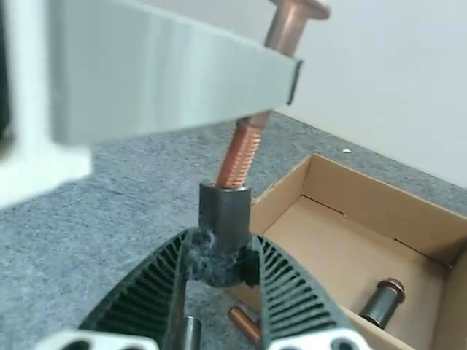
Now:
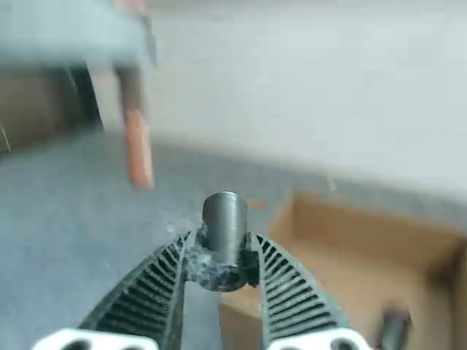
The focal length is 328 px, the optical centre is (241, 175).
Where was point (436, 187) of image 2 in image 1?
[450, 173]
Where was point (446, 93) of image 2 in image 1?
out of view
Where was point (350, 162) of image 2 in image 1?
[369, 131]
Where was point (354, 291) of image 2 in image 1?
[352, 258]
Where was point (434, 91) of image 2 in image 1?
out of view
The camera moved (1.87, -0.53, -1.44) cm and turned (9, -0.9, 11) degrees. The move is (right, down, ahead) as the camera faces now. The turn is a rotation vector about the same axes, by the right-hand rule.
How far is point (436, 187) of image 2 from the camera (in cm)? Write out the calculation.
Match in image 1: (450, 173)
Lens distortion: small
Without the rotation = (450, 173) rotated by (-9, 0.9, -11) degrees = (458, 184)
Parallax in x = 458 - 436 = 22 px
Pixels from centre = 458 - 241 = 217 px
Depth = (focal length * move right - pixels from centre * move ahead) / parallax = (328 * 1.87 - 217 * (-1.44)) / 22 = (613.36 - (-312.48)) / 22 = 925.84 / 22 = 42.1 cm
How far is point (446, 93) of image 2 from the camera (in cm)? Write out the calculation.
Match in image 1: out of view, so can't triangulate
Depth by eye ~ 38.1 cm
